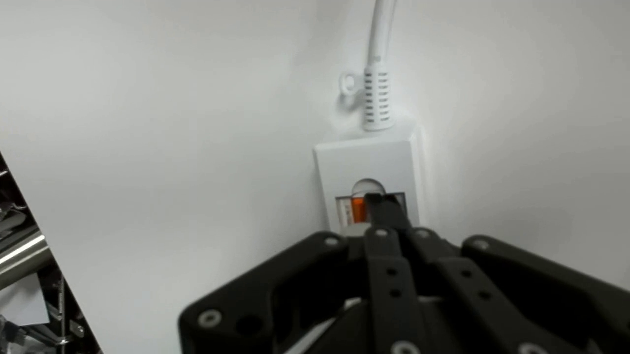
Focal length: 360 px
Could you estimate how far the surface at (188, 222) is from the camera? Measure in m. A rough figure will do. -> From the lens, the surface at (188, 222) is about 0.25m away.
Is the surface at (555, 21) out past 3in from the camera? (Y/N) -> Y
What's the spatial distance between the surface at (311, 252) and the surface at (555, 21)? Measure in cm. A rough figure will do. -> The surface at (311, 252) and the surface at (555, 21) are 15cm apart.
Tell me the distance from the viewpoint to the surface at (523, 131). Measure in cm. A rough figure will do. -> The distance from the camera to the surface at (523, 131) is 17cm.
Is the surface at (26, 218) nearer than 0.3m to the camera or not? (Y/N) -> N
